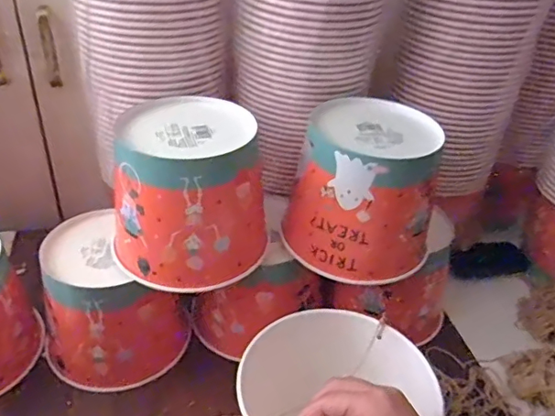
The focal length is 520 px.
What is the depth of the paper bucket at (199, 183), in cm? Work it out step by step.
Edge pixels: (189, 96), (189, 293)
Actual size ≈ 19.7 cm
Size in the image = 293 - 96 = 197 px
Distance from the camera = focal length × actual size / size in the image = 520 × 19.7 / 197 = 52.0 cm
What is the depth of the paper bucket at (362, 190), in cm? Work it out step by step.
Edge pixels: (378, 98), (347, 283)
Actual size ≈ 19.6 cm
Size in the image = √((378 - 347)² + (283 - 98)²) = 188 px
Distance from the camera = focal length × actual size / size in the image = 520 × 19.6 / 188 = 54.2 cm
